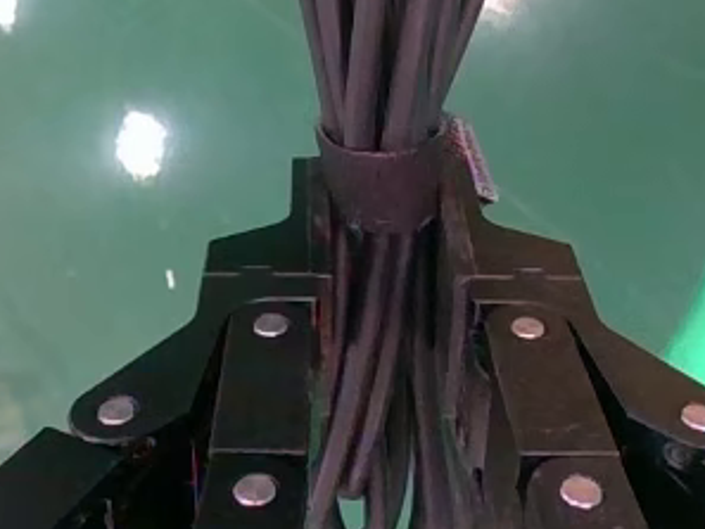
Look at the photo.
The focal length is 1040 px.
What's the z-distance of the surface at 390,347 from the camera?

That's 15.7 cm.

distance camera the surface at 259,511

I'd say 9.4 cm.

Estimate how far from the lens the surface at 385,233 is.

15.1 cm, roughly.

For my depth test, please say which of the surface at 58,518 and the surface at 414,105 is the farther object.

The surface at 414,105 lies farther out.

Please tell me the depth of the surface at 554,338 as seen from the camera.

It's 12.1 cm away.

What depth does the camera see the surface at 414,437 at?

Looks like 16.4 cm.

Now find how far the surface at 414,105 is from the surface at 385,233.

2.0 cm

